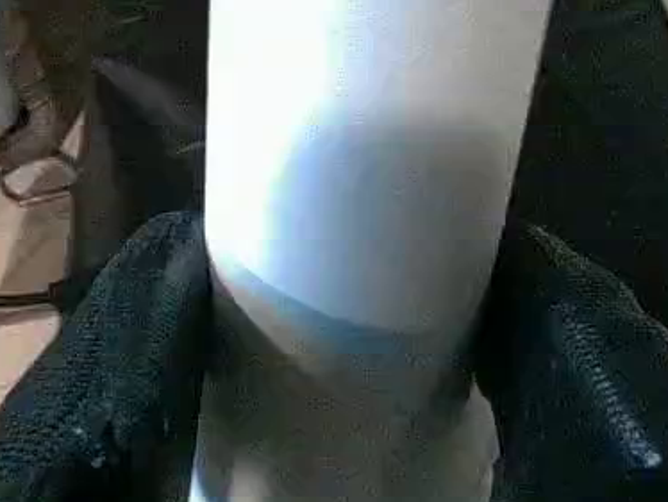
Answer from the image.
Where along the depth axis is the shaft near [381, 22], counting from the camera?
About 68 millimetres
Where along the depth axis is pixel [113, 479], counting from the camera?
About 65 millimetres
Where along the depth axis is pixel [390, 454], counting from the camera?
About 91 millimetres
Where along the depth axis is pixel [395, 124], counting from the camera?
About 73 millimetres
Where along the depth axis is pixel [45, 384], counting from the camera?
About 70 millimetres
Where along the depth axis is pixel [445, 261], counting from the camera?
About 82 millimetres
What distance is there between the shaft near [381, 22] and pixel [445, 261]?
About 29 millimetres
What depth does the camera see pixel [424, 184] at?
About 77 millimetres
